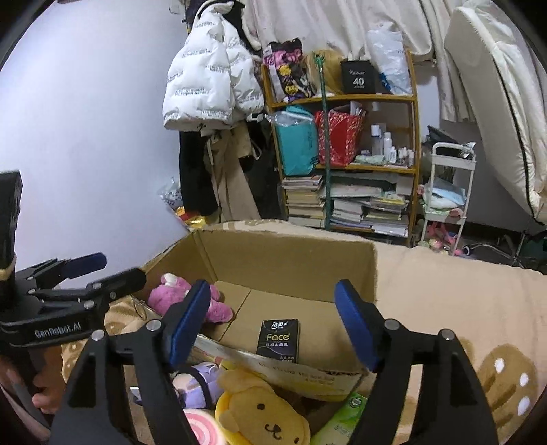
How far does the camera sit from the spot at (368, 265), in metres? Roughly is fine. 0.21 metres
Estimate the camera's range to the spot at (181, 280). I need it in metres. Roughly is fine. 0.25 metres
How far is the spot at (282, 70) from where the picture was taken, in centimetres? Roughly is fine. 76 centimetres
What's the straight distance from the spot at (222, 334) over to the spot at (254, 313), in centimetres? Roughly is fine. 6 centimetres
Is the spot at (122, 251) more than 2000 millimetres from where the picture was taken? no
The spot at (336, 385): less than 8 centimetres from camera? no
